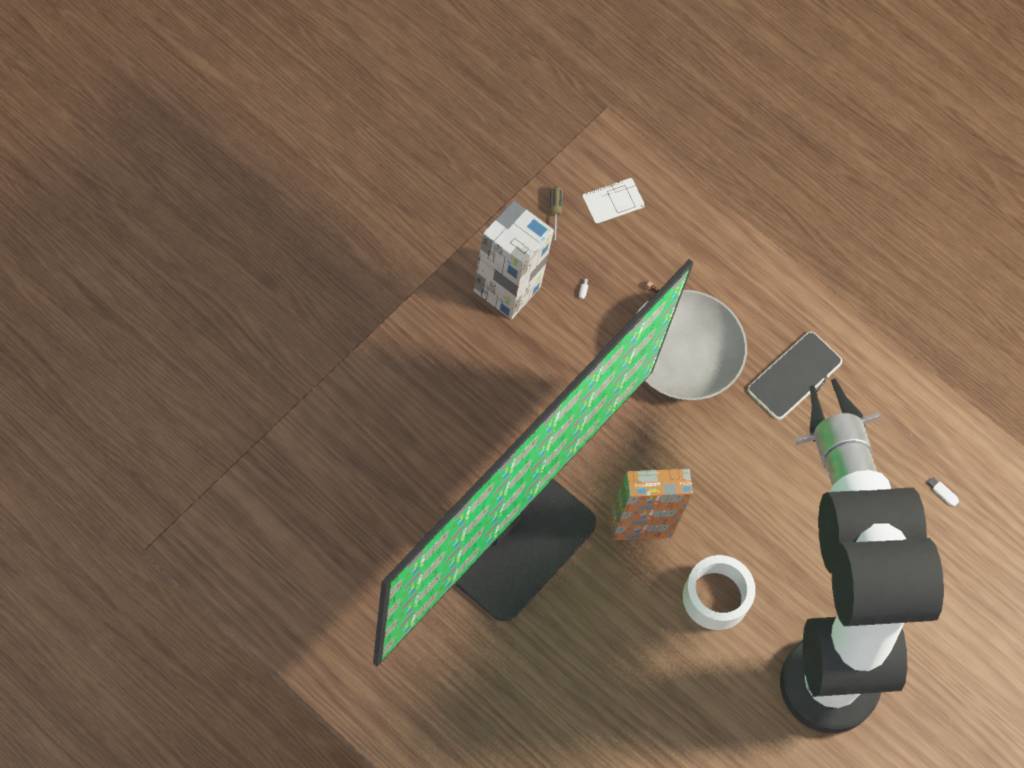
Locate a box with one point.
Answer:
(650, 504)

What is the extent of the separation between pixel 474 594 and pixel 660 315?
0.52m

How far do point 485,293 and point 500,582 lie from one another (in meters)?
0.46

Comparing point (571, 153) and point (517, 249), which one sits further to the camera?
point (571, 153)

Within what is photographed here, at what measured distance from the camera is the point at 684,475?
3.05 meters

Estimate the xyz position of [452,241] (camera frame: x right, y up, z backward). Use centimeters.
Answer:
(-11.6, 27.8, -424.6)

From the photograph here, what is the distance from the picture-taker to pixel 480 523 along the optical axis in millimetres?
2883

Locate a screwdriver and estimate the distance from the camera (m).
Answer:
(556,205), 3.391 m

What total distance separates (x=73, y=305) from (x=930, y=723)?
72.91 inches

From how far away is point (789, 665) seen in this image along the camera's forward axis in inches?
122.82

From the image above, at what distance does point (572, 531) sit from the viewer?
3.20 m

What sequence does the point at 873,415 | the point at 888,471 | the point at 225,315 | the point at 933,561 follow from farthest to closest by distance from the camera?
the point at 225,315 → the point at 888,471 → the point at 873,415 → the point at 933,561

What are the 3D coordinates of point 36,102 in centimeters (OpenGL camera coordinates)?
(-93.5, 55.4, -428.4)

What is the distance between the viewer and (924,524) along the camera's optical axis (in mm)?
2859

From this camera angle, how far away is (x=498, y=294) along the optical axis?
3.29 m

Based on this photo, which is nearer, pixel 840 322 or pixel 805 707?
pixel 805 707

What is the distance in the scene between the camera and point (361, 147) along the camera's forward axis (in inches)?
169.63

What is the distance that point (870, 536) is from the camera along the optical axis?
2839 mm

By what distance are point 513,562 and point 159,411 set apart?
1.12m
